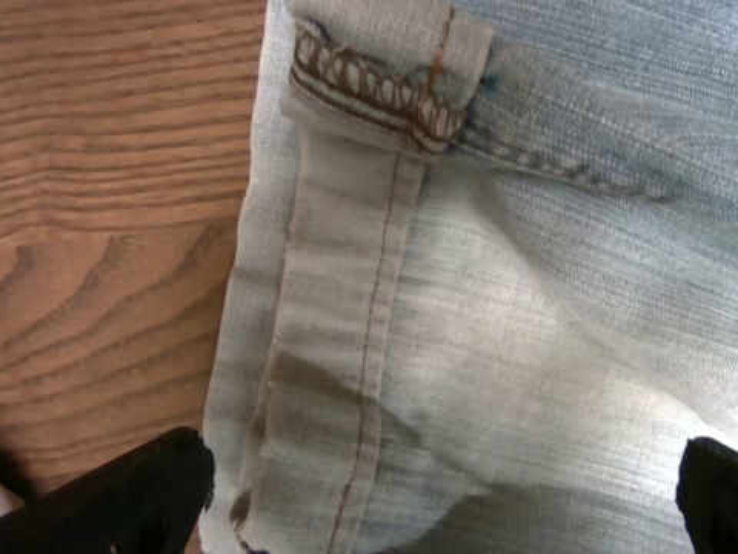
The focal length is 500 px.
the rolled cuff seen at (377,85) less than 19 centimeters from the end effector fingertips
Yes.
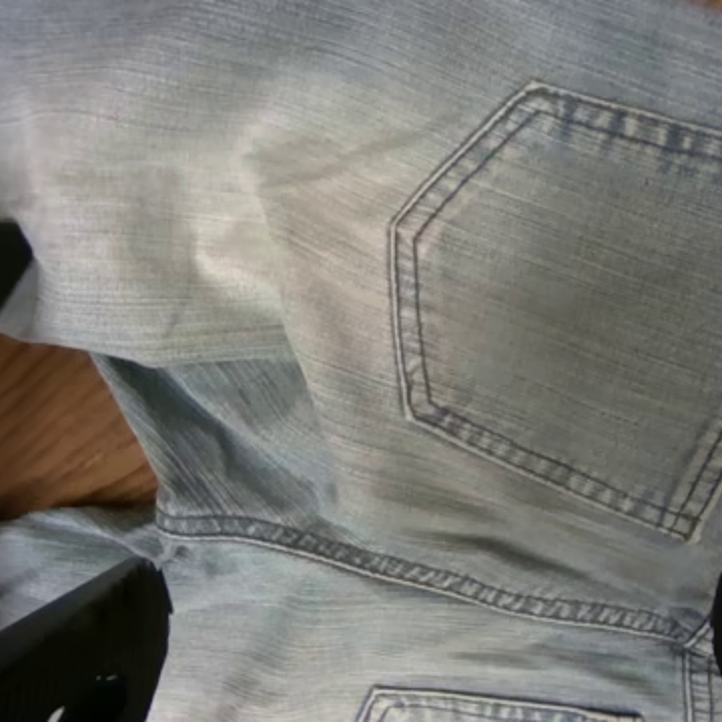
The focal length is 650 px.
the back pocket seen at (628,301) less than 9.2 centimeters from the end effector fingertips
No.
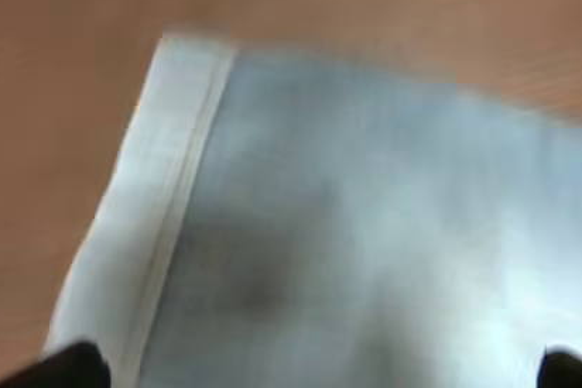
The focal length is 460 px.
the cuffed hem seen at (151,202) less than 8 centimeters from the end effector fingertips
No.
